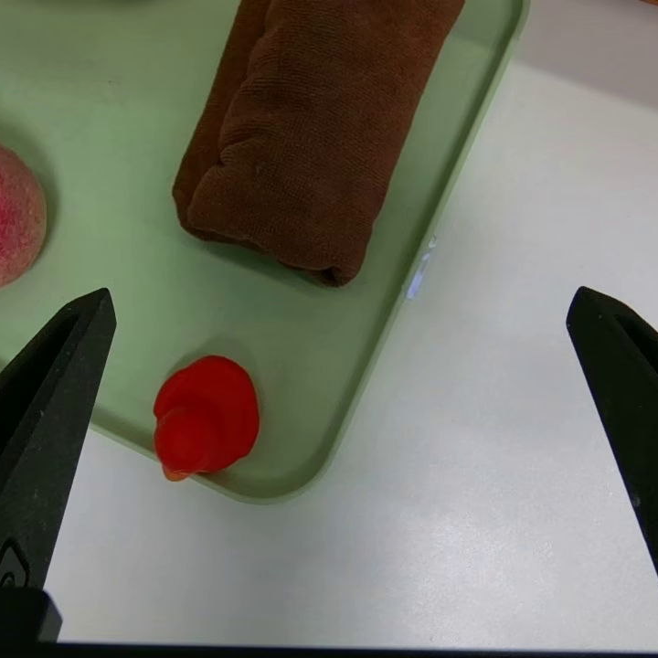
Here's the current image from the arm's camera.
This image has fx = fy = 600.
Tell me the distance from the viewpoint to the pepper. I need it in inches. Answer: Roughly 9in from the viewpoint.
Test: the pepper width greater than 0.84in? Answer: yep
